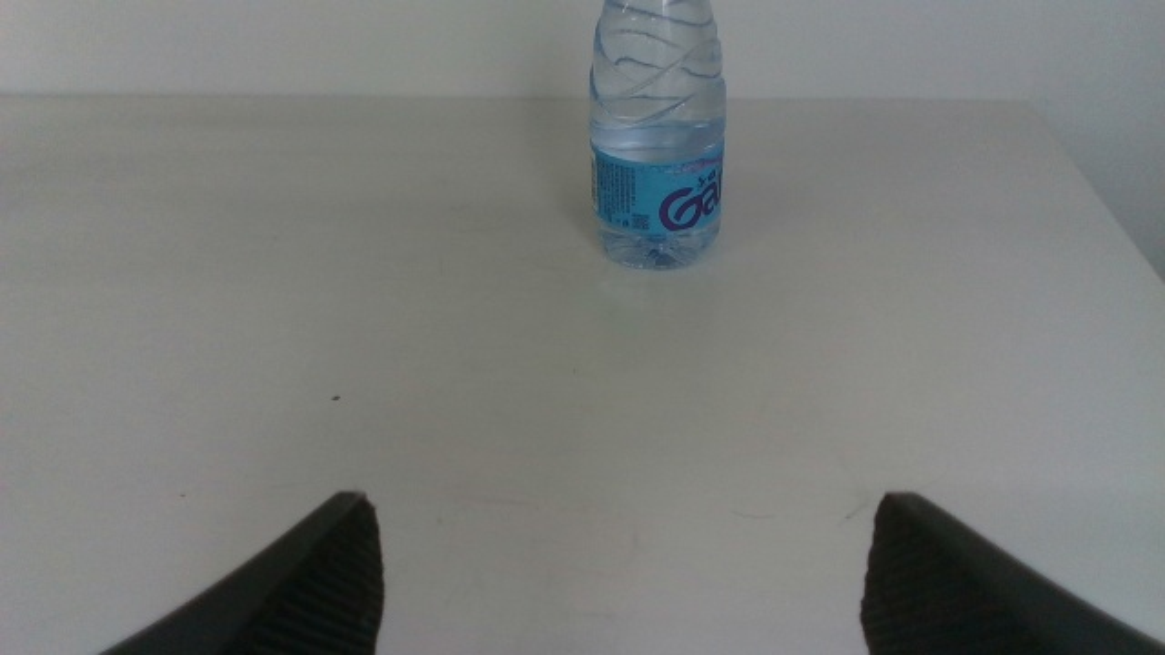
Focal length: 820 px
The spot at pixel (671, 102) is three inches above the tabletop.
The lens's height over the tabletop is nine inches.
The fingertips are five inches off the tabletop.
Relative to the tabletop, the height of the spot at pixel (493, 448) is zero inches.
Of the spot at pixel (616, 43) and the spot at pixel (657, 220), the spot at pixel (657, 220) is lower.
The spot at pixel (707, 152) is two inches above the tabletop.
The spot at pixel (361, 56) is one inch above the tabletop.
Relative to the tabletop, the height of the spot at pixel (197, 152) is zero inches.
